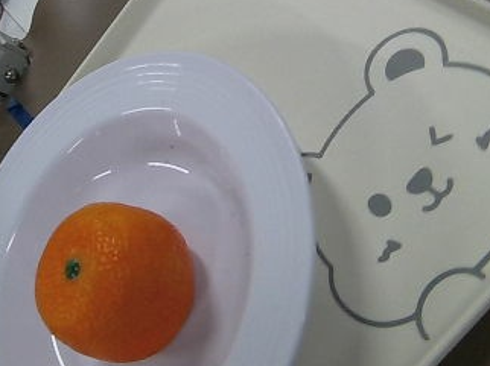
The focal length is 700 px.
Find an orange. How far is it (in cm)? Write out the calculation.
Position in the image: (114, 280)
Edge pixels: (41, 257), (191, 307)
Span in the image = √((191 - 41)² + (307 - 257)²) = 158 px
Physical span ≈ 6.5 cm
Distance from the camera = focal length × physical span / span in the image = 700 × 6.5 / 158 = 28.8 cm
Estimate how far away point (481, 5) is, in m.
0.277
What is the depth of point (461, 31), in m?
0.291
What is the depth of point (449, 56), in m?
0.290
